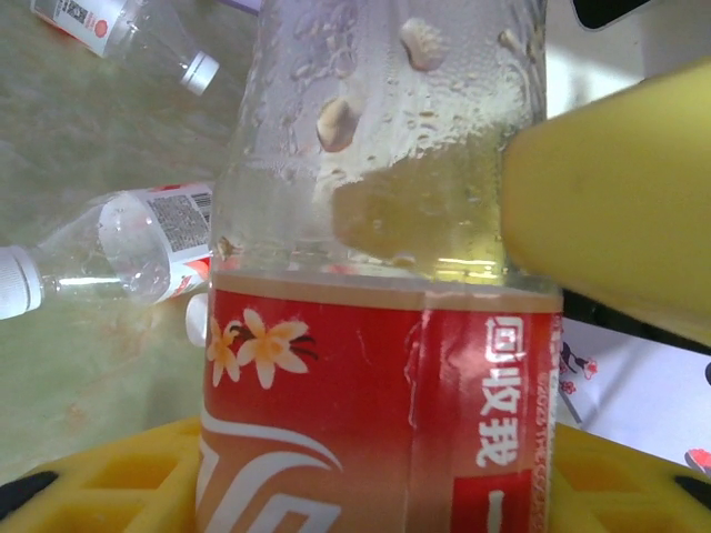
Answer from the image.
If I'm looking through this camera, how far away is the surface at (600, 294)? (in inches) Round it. 2 inches
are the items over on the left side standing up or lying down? they're lying down on their sides.
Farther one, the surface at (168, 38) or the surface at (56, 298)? the surface at (168, 38)
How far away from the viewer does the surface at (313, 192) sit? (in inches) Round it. 2 inches
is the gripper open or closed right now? open, with a bottle between the jaws
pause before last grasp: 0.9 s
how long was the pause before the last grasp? 0.9 s
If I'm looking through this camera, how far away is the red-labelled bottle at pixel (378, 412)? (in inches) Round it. 2 inches
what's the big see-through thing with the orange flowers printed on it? it's a clear plastic drink bottle.
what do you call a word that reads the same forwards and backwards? a palindrome
